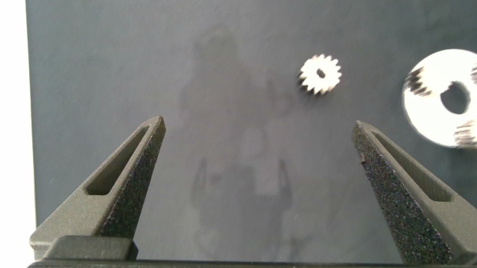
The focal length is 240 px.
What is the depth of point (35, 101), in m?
0.34
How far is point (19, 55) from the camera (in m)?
0.34
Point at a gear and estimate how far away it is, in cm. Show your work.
Position in the image: (320, 75)
Endpoints: (307, 60), (333, 86)
Size in the image = sqrt((333 - 307)^2 + (86 - 60)^2) = 37 px
Real size: about 4.9 cm
Depth = focal length * real size / size in the image = 240 * 4.9 / 37 = 31.8 cm
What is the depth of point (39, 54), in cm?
34.4
